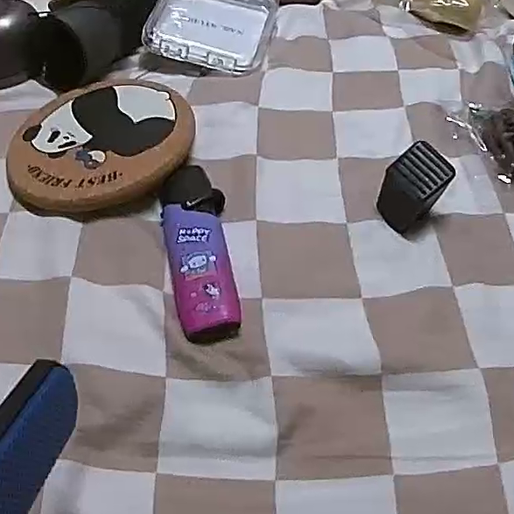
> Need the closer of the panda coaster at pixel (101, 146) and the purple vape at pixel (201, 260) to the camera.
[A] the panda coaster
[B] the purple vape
B
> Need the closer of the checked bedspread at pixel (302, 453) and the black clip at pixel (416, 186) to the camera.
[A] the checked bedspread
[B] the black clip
A
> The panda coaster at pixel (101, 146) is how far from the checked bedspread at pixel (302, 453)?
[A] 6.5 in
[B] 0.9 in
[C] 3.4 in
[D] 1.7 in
A
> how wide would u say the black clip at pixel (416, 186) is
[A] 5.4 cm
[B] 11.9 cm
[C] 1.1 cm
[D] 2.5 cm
D
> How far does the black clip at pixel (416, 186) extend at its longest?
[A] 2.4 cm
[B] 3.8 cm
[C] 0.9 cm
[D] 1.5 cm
B
